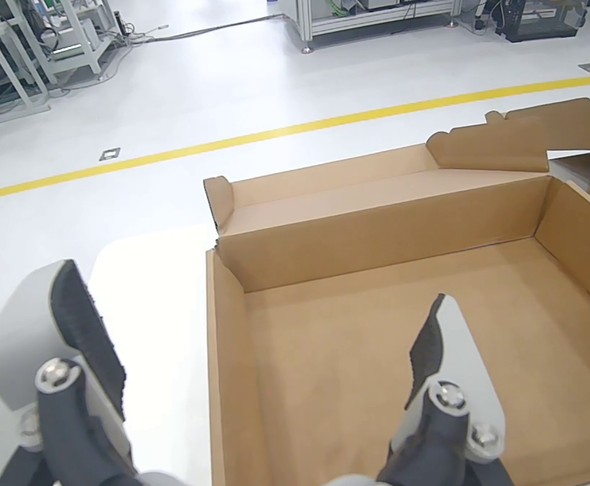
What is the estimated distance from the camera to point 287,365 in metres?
0.285

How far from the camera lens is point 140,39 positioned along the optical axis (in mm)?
3689

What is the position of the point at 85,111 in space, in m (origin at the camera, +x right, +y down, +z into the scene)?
(-1.672, -1.063, 2.657)

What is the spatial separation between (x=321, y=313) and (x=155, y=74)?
329.5cm

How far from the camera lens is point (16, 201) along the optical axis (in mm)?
1880

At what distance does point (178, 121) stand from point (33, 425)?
97.50 inches

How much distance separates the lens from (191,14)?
160.19 inches

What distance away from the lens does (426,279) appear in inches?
13.42

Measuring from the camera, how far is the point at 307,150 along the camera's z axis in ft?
6.132

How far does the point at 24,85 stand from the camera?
3048mm

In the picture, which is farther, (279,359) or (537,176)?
(537,176)

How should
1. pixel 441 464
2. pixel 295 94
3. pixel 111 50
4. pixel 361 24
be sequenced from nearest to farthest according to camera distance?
pixel 441 464, pixel 295 94, pixel 361 24, pixel 111 50

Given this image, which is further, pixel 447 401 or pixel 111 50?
pixel 111 50

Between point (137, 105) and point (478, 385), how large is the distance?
2966 millimetres

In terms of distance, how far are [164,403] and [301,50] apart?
3.102m

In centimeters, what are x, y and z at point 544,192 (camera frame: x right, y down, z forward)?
(22.9, -4.6, 34.2)

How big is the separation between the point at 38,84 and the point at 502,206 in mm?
3810

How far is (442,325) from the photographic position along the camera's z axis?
0.345ft

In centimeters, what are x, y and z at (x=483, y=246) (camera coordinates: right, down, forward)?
(18.7, 0.4, 36.4)

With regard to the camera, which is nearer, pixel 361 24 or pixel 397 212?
pixel 397 212

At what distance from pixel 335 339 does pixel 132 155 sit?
212.0cm

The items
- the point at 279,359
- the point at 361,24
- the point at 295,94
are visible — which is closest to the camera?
the point at 279,359

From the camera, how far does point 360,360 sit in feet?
0.930
